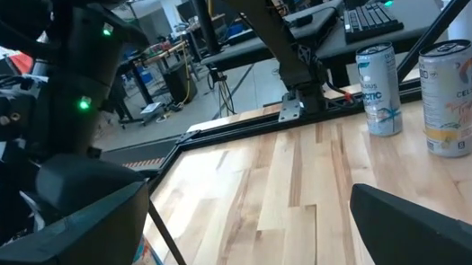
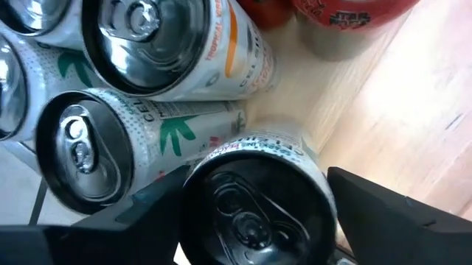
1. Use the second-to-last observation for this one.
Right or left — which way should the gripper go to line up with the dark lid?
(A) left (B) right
B
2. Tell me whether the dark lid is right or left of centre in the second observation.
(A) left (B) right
A
